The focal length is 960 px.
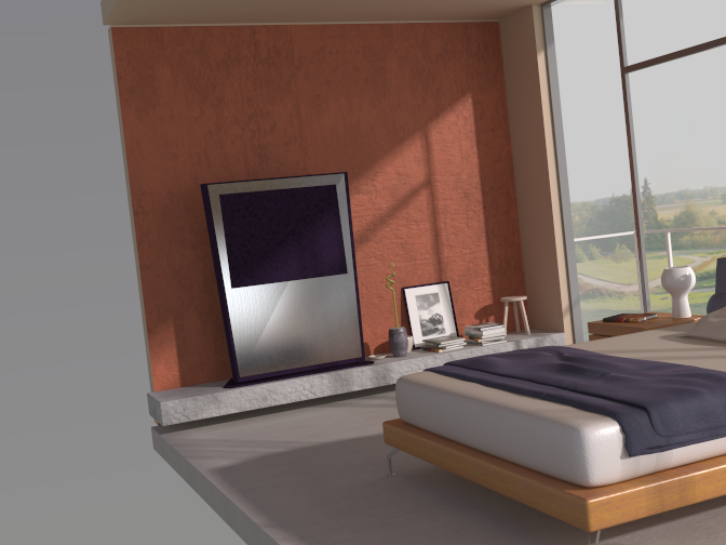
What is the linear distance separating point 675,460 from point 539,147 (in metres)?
5.00

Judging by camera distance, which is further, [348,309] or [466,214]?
[466,214]

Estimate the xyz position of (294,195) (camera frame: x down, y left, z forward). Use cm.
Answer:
(-62, 55, 767)

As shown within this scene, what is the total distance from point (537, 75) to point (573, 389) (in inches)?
185

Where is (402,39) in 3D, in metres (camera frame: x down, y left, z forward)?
(-2.06, -0.35, 8.45)

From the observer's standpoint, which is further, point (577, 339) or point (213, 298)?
point (577, 339)

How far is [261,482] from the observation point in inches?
219

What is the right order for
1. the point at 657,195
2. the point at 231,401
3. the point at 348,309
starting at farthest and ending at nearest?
the point at 657,195 > the point at 348,309 > the point at 231,401

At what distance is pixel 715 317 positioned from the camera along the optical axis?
532cm

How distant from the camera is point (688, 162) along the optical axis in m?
23.9

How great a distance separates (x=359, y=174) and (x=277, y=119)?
0.85 meters

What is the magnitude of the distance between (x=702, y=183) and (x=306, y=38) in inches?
715

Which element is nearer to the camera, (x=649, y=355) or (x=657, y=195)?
(x=649, y=355)

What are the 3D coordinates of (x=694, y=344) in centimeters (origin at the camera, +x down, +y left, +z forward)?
(40, -182, 521)

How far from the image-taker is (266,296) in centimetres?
754

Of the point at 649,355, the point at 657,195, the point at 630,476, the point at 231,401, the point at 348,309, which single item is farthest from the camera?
the point at 657,195

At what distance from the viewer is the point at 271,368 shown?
752cm

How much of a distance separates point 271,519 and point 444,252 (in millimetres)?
4208

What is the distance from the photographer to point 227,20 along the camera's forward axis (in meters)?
7.73

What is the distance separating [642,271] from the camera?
7532 millimetres

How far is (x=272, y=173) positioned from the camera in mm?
8017

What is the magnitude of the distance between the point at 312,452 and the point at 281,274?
6.08 ft

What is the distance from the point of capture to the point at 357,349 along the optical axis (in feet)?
25.6
